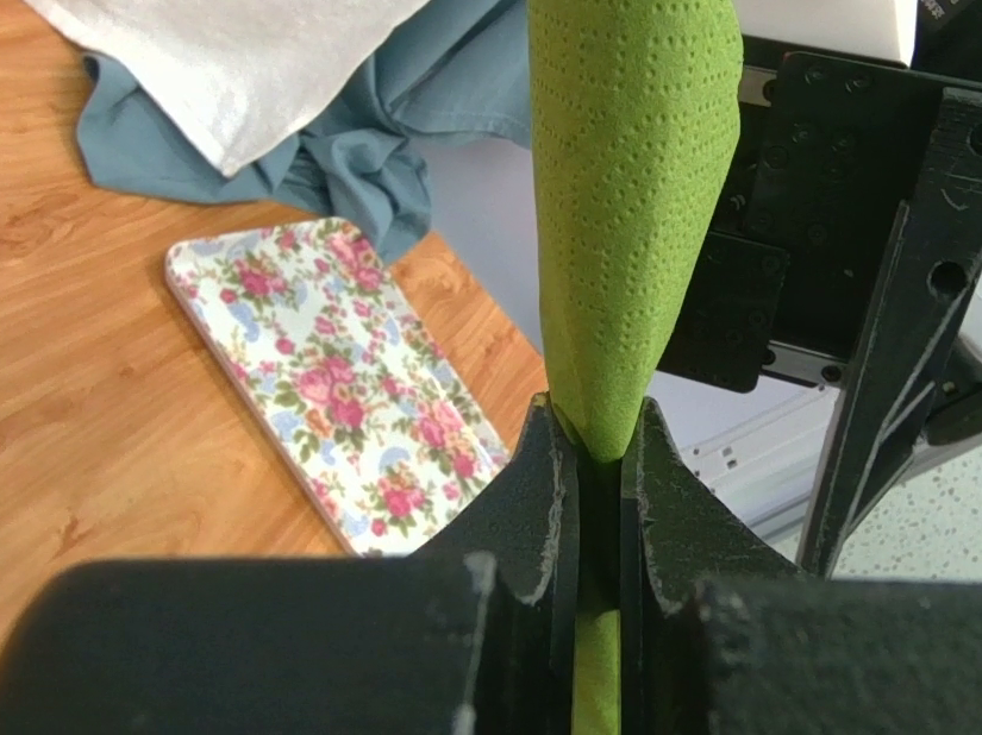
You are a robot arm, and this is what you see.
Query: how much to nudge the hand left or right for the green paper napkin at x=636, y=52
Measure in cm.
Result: Right by 0.4cm
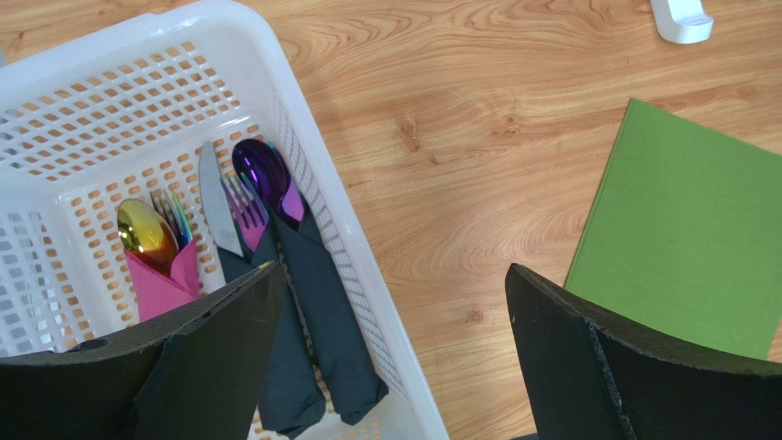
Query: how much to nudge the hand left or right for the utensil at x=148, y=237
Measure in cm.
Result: Left by 19.5cm
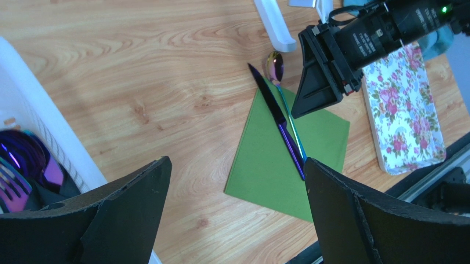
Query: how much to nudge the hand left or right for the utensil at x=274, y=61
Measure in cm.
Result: Right by 5.9cm
